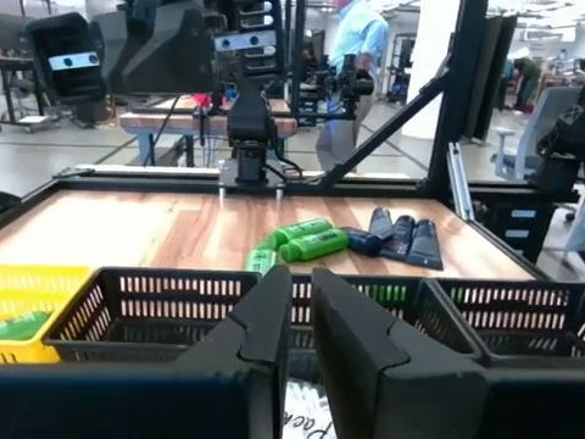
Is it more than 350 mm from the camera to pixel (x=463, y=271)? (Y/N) Y
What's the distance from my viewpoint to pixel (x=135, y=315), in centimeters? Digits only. 42.0
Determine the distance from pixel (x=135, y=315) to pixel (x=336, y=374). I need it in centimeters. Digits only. 39.0
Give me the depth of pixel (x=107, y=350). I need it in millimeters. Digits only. 291
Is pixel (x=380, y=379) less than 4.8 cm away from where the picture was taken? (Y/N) N
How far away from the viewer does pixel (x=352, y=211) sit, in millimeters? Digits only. 845
